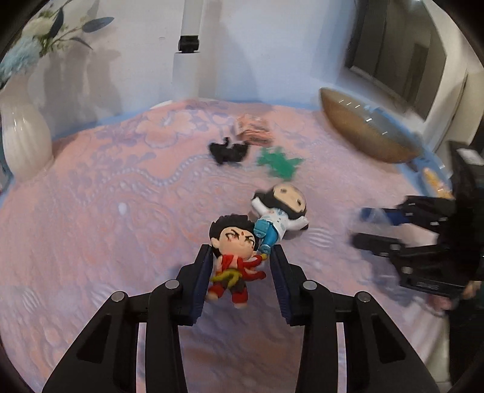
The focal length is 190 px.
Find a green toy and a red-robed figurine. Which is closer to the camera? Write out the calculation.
Green toy: at (283, 168), depth ≈ 21.1 cm
Red-robed figurine: at (234, 240), depth ≈ 10.6 cm
Comparison: 10.6 < 21.1
Answer: red-robed figurine
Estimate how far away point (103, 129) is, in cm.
22.2
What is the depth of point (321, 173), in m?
0.233
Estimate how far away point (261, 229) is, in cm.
12.0
